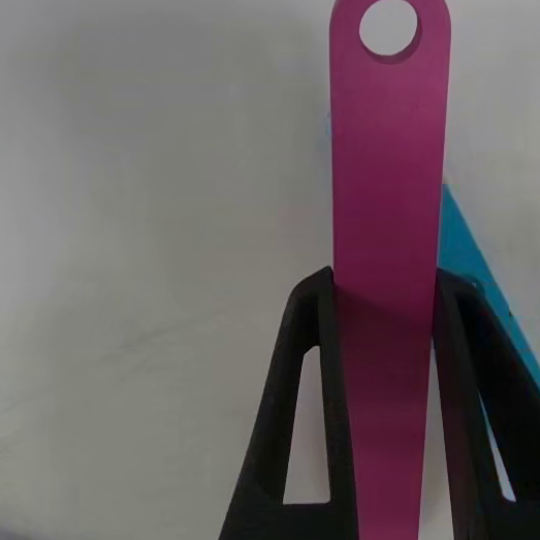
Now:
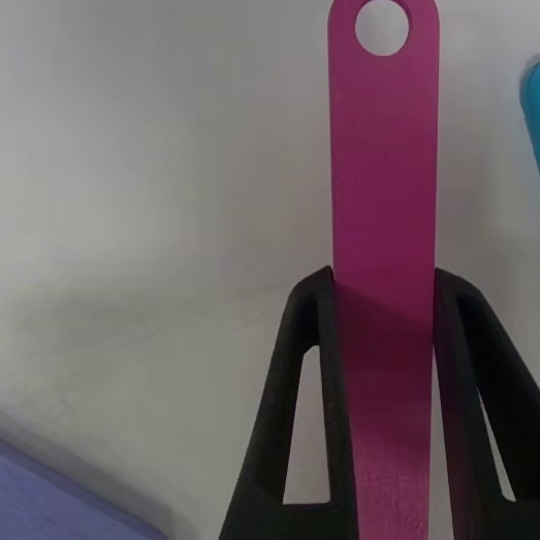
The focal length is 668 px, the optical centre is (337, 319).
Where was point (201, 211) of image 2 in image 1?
[63, 288]
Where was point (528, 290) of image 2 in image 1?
hidden
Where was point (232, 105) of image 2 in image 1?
[73, 191]
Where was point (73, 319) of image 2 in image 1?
out of view
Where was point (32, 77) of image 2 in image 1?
out of view
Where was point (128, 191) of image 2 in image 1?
out of view
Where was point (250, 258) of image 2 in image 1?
[115, 321]
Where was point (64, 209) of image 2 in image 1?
out of view
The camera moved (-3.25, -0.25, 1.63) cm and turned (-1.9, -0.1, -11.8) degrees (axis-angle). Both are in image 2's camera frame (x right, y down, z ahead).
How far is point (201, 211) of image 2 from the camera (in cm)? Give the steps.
Same point in image 1: (63, 288)
Lens distortion: small
Corrected for the turn = (63, 288) rotated by (1.9, 0.1, 11.8) degrees = (78, 210)
Shift in x = 78 - 201 = -123 px
Pixels from centre = 78 - 337 = -259 px
Depth = (focal length · move right - pixels from centre · move ahead) / shift = (668 · (-3.25) - (-259) · 1.63) / (-123) = (-2171 - (-422.17)) / (-123) = -1748.83 / (-123) = 14.2 cm
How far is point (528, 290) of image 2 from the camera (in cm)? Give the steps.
Same point in image 1: hidden, so can't triangulate
Estimated depth ≈ 15.5 cm
